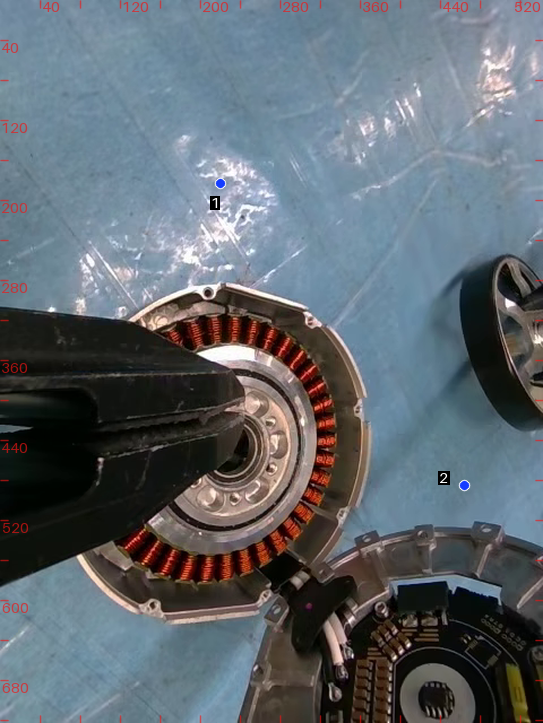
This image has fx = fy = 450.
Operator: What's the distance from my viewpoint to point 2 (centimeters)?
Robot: The camera's distance to point 2 comes out to 22.5 cm.
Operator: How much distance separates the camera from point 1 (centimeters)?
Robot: From the viewpoint of this photo, point 1 is 15.5 cm away.
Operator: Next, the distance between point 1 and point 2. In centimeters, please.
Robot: Point 1 and point 2 sit about 18.4 cm from each other.
